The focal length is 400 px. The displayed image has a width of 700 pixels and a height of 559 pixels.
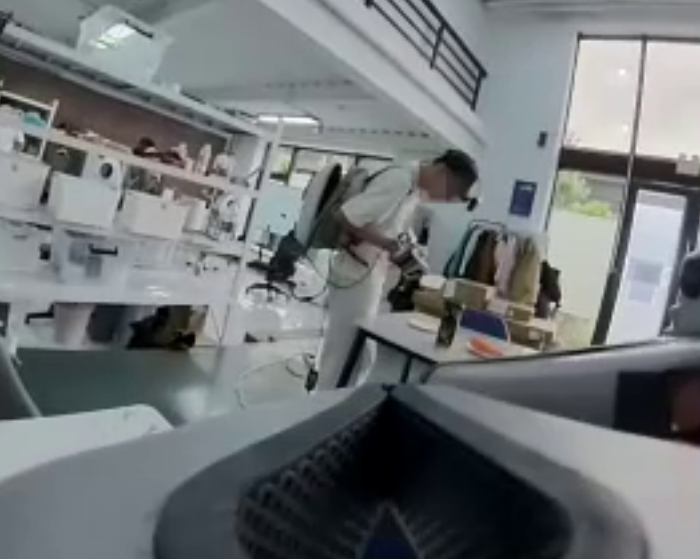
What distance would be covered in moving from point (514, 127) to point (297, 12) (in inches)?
139.77

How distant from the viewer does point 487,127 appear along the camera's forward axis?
16.531 feet

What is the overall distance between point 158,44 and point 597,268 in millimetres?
4958

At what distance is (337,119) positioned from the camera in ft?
17.043

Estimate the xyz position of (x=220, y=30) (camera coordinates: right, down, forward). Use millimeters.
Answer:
(-1195, -2124, 3058)

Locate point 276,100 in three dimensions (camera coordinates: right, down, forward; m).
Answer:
(-0.994, -2.283, 4.867)

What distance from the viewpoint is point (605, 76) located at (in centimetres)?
421.0

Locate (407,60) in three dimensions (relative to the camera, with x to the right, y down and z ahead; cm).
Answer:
(51.2, -202.0, 334.0)

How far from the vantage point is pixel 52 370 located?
74.08 inches

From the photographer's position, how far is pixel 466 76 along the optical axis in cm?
478.0

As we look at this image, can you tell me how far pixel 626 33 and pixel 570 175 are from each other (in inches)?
84.15

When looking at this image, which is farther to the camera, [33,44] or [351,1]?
[351,1]

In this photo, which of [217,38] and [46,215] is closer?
[46,215]

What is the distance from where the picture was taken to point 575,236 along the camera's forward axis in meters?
4.571

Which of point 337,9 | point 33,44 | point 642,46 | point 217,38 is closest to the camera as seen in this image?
point 33,44

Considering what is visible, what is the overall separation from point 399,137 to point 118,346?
455.0 cm

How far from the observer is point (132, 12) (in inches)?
125.02

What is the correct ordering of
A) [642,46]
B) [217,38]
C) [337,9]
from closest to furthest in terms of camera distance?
[337,9]
[217,38]
[642,46]

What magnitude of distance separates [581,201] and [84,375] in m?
5.170

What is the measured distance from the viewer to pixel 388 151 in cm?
607.0

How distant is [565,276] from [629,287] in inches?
31.26

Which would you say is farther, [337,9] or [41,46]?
[337,9]

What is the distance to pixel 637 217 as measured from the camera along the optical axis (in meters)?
4.142
